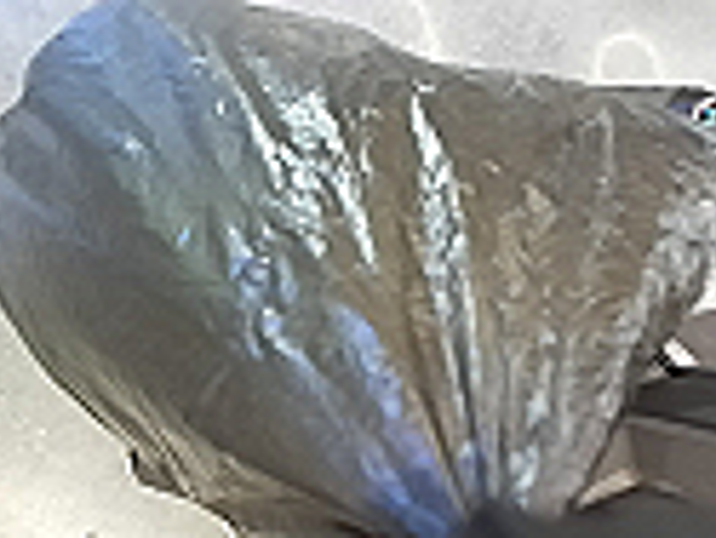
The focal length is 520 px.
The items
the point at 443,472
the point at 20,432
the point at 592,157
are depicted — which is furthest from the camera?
the point at 20,432

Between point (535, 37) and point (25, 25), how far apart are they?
0.829 metres

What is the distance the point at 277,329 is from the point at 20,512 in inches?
28.64

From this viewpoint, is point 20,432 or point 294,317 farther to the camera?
point 20,432

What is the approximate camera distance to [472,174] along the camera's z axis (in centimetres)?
14.0

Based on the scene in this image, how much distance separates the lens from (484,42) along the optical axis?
3.035 feet

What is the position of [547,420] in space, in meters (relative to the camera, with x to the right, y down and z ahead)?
(0.043, 0.035, 0.124)

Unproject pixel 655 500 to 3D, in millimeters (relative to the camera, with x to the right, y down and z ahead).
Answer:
(90, 70, 164)

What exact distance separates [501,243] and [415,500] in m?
0.065

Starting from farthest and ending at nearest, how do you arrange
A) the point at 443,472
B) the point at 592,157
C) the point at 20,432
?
1. the point at 20,432
2. the point at 592,157
3. the point at 443,472

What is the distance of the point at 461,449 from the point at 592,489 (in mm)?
48

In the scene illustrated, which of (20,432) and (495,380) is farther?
(20,432)

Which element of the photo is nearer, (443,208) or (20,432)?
(443,208)

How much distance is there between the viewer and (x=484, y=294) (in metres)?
0.128

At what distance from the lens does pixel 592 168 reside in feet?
0.501

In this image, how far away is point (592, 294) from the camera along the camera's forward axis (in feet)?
0.443

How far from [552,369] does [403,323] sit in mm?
37

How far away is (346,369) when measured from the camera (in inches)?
4.71

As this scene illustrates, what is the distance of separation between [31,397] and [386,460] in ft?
2.204

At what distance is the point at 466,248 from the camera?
0.427ft

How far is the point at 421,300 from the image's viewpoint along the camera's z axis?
0.407 ft

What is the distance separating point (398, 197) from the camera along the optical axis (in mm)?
134

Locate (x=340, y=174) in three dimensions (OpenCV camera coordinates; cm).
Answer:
(-0.5, -2.5, 13.6)
